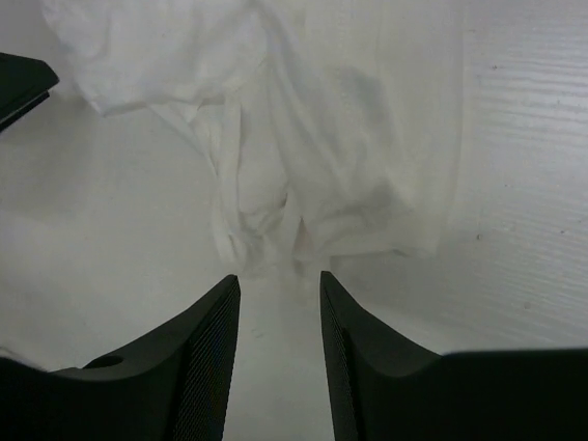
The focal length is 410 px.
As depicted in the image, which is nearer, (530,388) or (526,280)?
(530,388)

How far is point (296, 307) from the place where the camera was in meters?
0.208

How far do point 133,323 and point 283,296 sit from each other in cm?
11.0

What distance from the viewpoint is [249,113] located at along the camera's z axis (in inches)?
8.28

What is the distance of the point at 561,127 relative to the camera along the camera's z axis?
15.6 centimetres

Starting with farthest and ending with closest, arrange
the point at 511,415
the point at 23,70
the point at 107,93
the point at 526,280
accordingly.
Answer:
the point at 107,93 > the point at 23,70 > the point at 526,280 > the point at 511,415

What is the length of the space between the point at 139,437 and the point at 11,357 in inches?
12.99

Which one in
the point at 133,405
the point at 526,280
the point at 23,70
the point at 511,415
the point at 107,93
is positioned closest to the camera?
the point at 511,415

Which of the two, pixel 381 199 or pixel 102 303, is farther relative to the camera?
pixel 102 303

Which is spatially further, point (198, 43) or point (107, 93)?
point (107, 93)

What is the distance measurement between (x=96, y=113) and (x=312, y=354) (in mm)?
196

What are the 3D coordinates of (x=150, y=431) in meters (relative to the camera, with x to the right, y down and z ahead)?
(-0.021, 0.032, 0.060)

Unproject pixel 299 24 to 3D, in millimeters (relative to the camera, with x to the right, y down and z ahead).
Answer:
(2, -93, 196)

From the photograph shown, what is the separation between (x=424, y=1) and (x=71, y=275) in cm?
26.7

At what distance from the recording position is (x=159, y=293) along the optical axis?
9.66 inches

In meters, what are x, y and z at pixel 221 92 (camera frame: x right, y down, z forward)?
(-0.038, -0.067, 0.216)

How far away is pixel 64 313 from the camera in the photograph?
28.3cm

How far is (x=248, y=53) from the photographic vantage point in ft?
0.682

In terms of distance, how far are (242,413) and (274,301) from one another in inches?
2.80

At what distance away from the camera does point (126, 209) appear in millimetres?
251

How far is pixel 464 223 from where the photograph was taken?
173mm

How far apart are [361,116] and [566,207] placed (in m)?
0.091

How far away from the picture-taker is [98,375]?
0.202 feet
